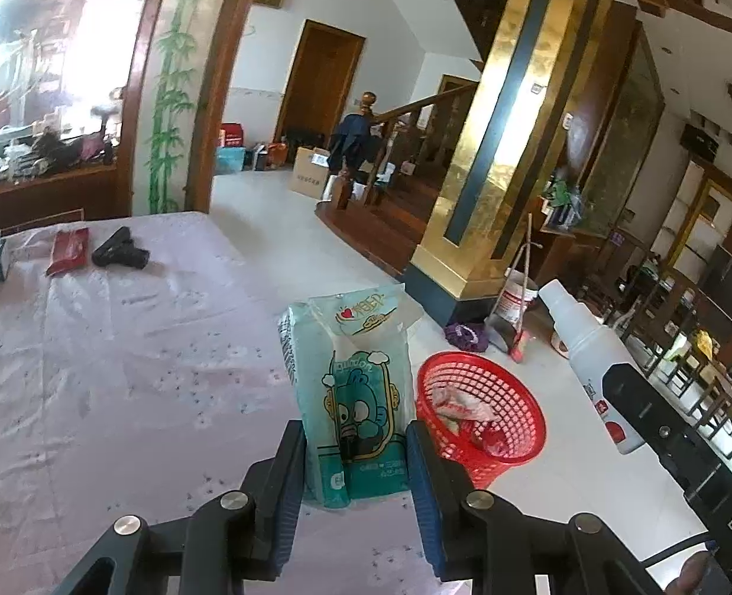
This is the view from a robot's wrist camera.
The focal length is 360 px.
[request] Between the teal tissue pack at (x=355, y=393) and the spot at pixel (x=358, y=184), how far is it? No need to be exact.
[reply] Around 11 feet.
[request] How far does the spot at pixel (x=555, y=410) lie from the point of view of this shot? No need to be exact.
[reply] Around 6 feet.
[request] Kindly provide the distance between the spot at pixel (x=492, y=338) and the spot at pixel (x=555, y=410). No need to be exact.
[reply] Around 2 feet.
